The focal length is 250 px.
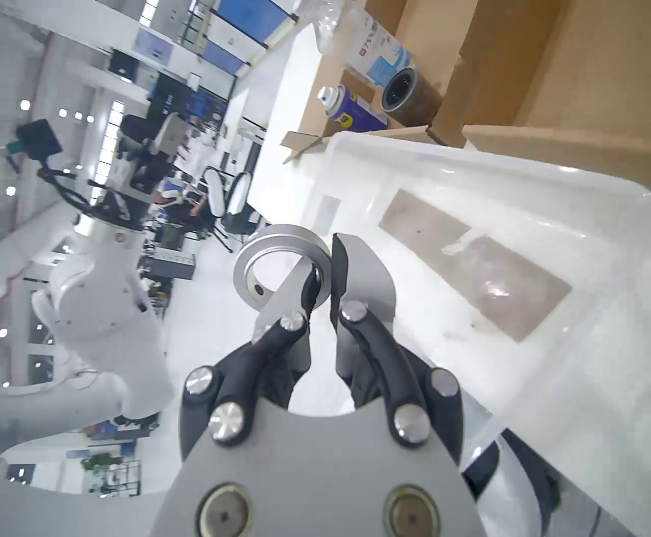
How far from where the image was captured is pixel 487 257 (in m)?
0.231

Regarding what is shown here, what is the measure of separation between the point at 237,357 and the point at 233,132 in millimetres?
2607

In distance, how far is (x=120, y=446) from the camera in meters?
4.176

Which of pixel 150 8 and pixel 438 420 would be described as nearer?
pixel 438 420

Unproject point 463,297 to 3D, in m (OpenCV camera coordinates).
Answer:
(0.140, 0.039, 0.243)

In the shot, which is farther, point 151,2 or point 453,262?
point 151,2

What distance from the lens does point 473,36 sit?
0.215 meters

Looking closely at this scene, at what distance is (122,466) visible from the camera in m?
3.966

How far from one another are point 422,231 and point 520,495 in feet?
0.838

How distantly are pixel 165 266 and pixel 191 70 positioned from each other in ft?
14.025

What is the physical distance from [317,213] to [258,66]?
6152 millimetres

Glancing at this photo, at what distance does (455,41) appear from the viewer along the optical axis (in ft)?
0.957

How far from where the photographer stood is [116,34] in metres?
4.028

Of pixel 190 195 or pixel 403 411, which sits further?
pixel 190 195

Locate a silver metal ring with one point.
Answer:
(279, 265)

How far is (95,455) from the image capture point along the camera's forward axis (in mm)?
3853

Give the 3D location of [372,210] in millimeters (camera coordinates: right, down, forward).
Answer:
(72, -71, 366)

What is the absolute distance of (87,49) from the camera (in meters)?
3.947
